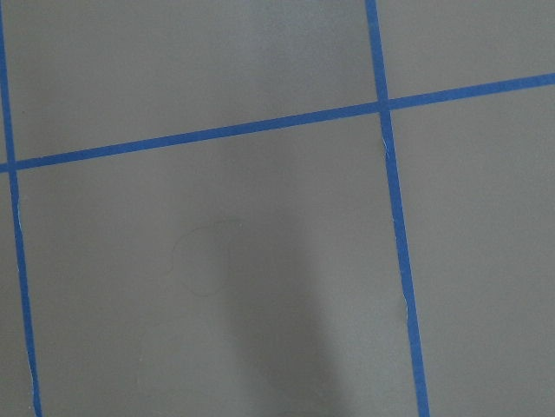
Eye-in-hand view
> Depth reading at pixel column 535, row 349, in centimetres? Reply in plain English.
Along the camera's viewing axis, pixel column 535, row 349 is 36.6 centimeters out.
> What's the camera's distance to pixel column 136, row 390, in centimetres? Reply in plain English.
Measured from the camera, pixel column 136, row 390 is 42.1 centimeters away.
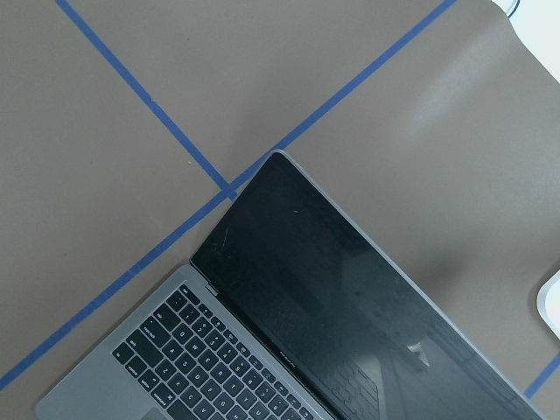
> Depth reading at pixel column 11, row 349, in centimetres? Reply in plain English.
Along the camera's viewing axis, pixel column 11, row 349 is 41.9 centimeters out.
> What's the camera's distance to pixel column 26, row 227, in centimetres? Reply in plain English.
Measured from the camera, pixel column 26, row 227 is 43.4 centimeters away.
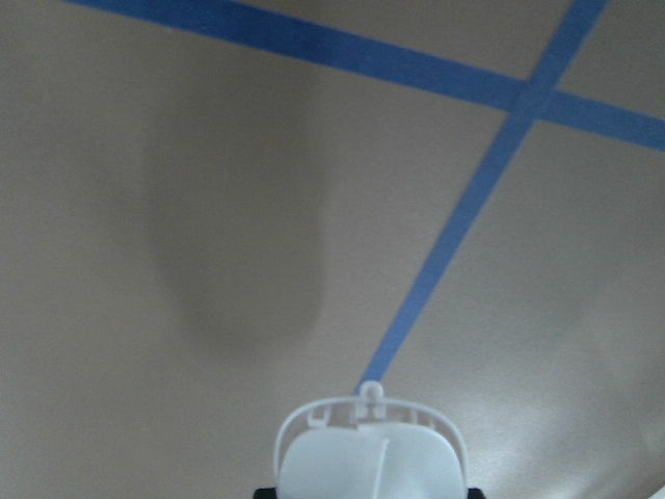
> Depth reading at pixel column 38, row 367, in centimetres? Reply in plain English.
Along the camera's viewing axis, pixel column 38, row 367 is 20.8 centimeters out.
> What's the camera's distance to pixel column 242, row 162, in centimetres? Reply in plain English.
Measured from the camera, pixel column 242, row 162 is 16.0 centimeters away.
